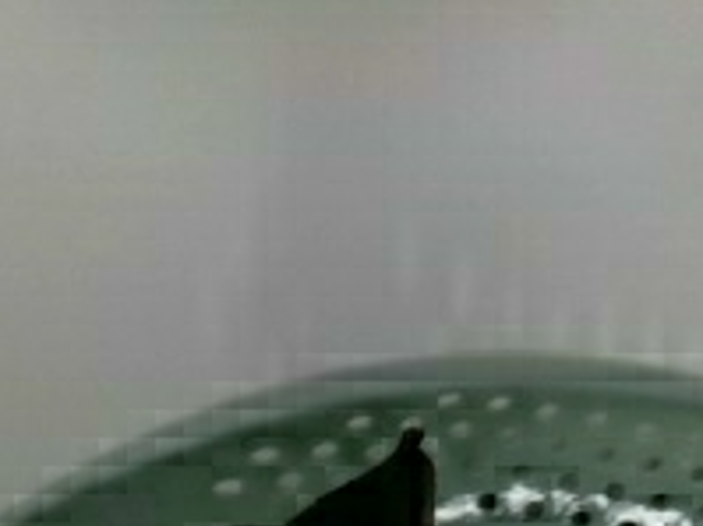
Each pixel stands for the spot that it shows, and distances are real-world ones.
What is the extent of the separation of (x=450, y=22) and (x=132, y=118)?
5.8cm

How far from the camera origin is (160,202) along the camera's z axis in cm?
19.6

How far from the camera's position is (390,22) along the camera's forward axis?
19.0cm

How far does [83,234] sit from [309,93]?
4.7cm

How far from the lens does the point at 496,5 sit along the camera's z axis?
0.613ft

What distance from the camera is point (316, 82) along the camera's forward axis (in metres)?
0.19

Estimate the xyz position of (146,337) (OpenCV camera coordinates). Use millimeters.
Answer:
(-36, 13, 197)

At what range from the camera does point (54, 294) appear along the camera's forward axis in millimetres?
199

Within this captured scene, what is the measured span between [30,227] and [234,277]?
0.04m

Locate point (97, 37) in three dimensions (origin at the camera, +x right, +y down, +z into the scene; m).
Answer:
(-0.044, -0.040, 0.199)

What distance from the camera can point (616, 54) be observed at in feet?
0.60

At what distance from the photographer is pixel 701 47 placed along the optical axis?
18.1 centimetres

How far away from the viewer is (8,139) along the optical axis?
7.92 inches

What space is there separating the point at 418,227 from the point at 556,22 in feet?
0.14

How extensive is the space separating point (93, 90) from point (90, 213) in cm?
2.2

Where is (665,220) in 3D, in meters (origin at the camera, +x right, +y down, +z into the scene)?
(0.054, -0.007, 0.182)

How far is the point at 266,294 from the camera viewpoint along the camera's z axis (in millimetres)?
193
